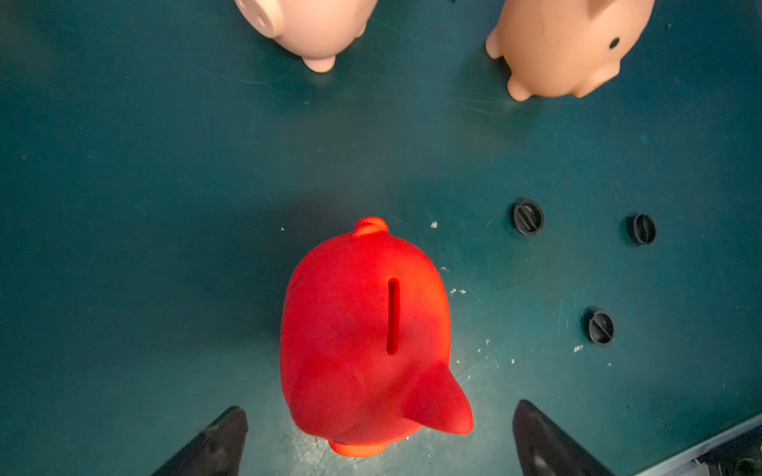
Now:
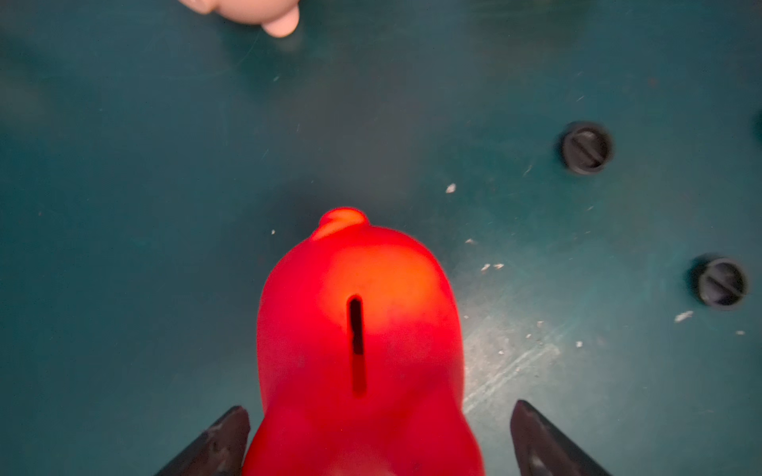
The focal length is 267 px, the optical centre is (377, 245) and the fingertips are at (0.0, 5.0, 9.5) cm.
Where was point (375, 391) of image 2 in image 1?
[402, 352]
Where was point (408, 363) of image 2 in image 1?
[425, 336]
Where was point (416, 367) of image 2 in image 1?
[429, 340]
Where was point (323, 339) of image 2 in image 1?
[371, 305]
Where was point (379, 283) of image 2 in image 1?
[410, 274]
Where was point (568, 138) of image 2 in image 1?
[516, 207]
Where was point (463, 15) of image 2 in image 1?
[456, 102]
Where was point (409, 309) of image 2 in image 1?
[428, 296]
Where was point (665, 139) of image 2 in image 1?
[573, 222]
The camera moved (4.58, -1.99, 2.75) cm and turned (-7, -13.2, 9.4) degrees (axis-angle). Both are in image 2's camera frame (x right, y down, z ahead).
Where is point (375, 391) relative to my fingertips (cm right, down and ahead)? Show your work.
Match in image 1: (402, 352)
Lens distortion: small
With the camera's turn undone = (402, 352) rotated by (7, 13.2, -9.4) degrees = (479, 310)
Disparity in x = 479 - 375 = 104 px
Pixels from centre = 479 - 377 = 102 px
Depth = (focal length × move right - pixels from centre × move ahead) / disparity = (267 × 4.58 - 102 × 2.75) / 104 = (1222.86 - 280.5) / 104 = 942.36 / 104 = 9.1 cm
Right of the camera ≈ -0.1 cm
Down from the camera ≈ 4.6 cm
Offset = (right, down, depth) - fingertips = (-0.1, 4.6, 9.1) - (0.0, 5.0, 9.5) = (-0.1, -0.4, -0.4) cm
Between the fingers? yes
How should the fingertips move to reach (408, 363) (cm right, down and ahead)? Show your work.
Match in image 1: (425, 336)
Lens distortion: small
With the camera's turn undone = (425, 336) rotated by (7, 13.2, -9.4) degrees = (502, 292)
Disparity in x = 502 - 408 = 94 px
Pixels from centre = 502 - 377 = 125 px
Depth = (focal length × move right - pixels from centre × move ahead) / disparity = (267 × 4.58 - 125 × 2.75) / 94 = (1222.86 - 343.75) / 94 = 879.11 / 94 = 9.4 cm
Right of the camera ≈ 1.1 cm
Down from the camera ≈ 3.9 cm
Offset = (right, down, depth) - fingertips = (1.1, 3.9, 9.4) - (0.0, 5.0, 9.5) = (1.1, -1.1, -0.1) cm
Between the fingers? maybe
